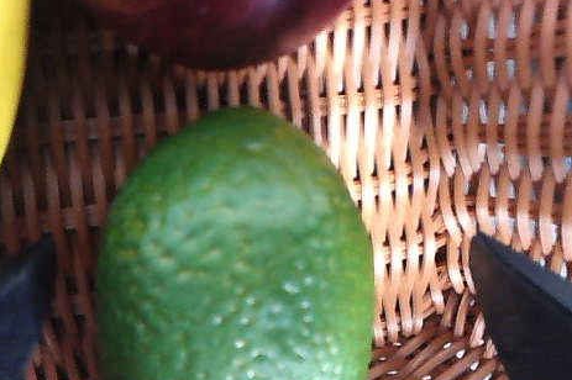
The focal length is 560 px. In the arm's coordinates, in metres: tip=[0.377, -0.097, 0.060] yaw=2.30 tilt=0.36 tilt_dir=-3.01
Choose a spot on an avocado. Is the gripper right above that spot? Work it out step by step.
Avocado: pixel (237, 270)
Going straight down, the gripper lands at: (269, 250)
Error right in the picture ≈ -0.011 m
Error up in the picture ≈ 0.004 m
Picture right, in the arm's axes = (cos(yaw), sin(yaw)) = (cos(2.30), sin(2.30)) = (-0.666, 0.746)
Picture up, in the arm's axes = (-sin(yaw), cos(yaw)) = (-0.746, -0.666)
Move = error right × picture right + error up × picture up = -0.011 × (-0.666, 0.746) + 0.004 × (-0.746, -0.666) = (0.004, -0.011) m
Target = tip + move = (0.377, -0.097) + (0.004, -0.011) = (0.381, -0.108) m
Length of the move = √(0.004² + (-0.011)²) = 0.012 m
Lined up (within 0.02 m)? 0.012 < 0.02, so yes
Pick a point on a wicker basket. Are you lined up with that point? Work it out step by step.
Wicker basket: pixel (503, 67)
Going straight down, the gripper lands at: (269, 250)
Error right in the picture ≈ 0.059 m
Error up in the picture ≈ 0.041 m
Picture right, in the arm's axes = (cos(yaw), sin(yaw)) = (cos(2.30), sin(2.30)) = (-0.666, 0.746)
Picture up, in the arm's axes = (-sin(yaw), cos(yaw)) = (-0.746, -0.666)
Move = error right × picture right + error up × picture up = 0.059 × (-0.666, 0.746) + 0.041 × (-0.746, -0.666) = (-0.070, 0.017) m
Target = tip + move = (0.377, -0.097) + (-0.070, 0.017) = (0.307, -0.080) m
Length of the move = √((-0.070)² + 0.017²) = 0.072 m
Lined up (within 0.02 m)? 0.072 ≥ 0.02, so no
